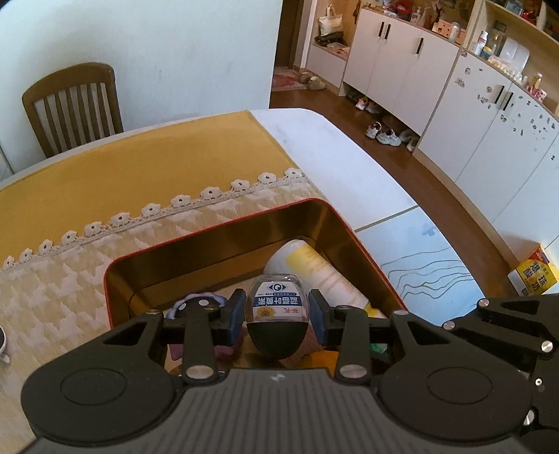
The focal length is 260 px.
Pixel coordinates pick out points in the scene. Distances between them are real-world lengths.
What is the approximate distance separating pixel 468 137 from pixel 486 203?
0.452m

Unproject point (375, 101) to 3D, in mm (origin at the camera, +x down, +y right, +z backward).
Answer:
(-1106, 822, -1891)

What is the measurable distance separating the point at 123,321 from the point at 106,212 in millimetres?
155

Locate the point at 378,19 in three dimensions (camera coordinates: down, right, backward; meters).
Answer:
(-1.693, 0.804, -1.427)

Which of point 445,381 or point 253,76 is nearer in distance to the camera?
point 445,381

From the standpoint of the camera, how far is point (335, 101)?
2185 millimetres

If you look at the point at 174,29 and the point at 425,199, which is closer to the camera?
the point at 174,29

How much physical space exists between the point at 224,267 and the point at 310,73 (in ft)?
9.243

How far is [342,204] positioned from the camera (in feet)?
0.981

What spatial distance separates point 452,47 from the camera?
1.069 metres

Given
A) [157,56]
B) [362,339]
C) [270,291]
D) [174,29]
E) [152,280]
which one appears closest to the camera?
[362,339]

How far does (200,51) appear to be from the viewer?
810 mm

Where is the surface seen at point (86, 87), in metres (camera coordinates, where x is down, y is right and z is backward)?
(-0.499, -0.652, -0.609)

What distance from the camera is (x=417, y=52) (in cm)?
131.8

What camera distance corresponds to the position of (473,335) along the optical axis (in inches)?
3.82

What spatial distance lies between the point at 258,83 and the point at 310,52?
71.87 inches

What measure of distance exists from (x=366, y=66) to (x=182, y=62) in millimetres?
1657

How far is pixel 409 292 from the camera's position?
0.781 feet

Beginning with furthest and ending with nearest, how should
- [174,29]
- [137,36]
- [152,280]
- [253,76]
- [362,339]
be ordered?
[253,76]
[174,29]
[137,36]
[152,280]
[362,339]

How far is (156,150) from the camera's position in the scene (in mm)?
313

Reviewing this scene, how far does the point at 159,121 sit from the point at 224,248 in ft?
3.303

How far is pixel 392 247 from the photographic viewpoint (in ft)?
0.888

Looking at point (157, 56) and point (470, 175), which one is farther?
point (470, 175)
